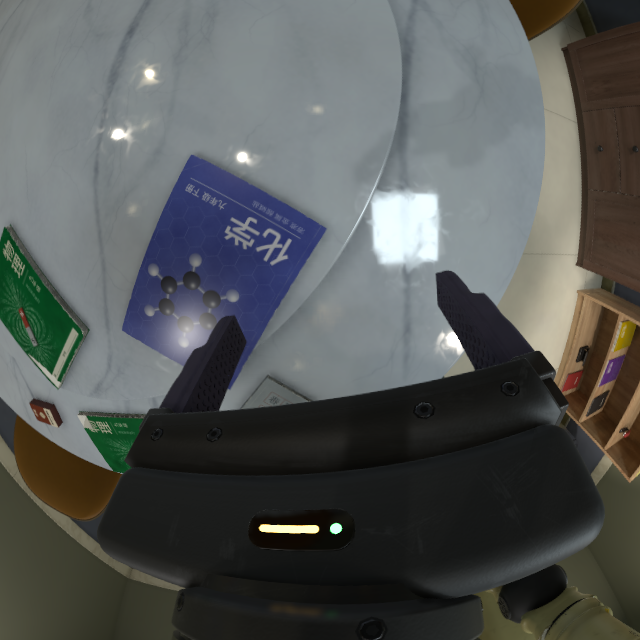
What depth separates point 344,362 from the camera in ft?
1.40

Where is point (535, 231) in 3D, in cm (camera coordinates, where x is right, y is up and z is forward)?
(109.7, 45.1, 111.8)

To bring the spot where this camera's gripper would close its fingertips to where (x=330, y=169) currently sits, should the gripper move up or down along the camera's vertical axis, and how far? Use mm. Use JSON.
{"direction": "up", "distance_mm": 166}

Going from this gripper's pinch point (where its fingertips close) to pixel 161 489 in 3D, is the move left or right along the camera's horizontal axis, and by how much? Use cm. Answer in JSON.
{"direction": "left", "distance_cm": 4.5}

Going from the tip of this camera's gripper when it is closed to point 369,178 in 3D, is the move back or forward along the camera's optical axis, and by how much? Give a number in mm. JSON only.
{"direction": "forward", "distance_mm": 149}

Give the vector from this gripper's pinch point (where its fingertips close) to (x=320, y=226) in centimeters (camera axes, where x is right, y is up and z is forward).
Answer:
(-0.7, 10.1, 16.2)

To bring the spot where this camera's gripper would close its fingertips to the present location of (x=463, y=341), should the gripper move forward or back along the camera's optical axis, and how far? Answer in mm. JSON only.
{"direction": "back", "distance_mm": 41}

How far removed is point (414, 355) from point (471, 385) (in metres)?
0.39

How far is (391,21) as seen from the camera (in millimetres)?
212

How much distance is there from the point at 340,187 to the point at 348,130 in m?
0.07

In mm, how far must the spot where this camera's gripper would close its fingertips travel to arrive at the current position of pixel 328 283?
229

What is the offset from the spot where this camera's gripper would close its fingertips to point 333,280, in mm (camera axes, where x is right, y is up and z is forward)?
(10, 47, 224)

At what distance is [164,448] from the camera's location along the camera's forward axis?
6.3cm

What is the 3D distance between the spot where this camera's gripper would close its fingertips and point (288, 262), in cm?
19.1

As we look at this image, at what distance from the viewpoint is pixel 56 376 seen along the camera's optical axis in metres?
0.36

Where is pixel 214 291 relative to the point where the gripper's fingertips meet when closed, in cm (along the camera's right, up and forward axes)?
(-13.8, 2.9, 18.2)

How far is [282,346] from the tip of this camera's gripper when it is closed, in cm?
26.8

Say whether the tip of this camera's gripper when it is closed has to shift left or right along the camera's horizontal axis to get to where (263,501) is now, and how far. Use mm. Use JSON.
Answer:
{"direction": "left", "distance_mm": 19}

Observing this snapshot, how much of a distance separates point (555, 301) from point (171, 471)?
1.89 m

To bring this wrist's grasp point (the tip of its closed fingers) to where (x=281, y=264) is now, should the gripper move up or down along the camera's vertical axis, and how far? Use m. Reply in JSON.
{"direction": "up", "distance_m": 0.059}
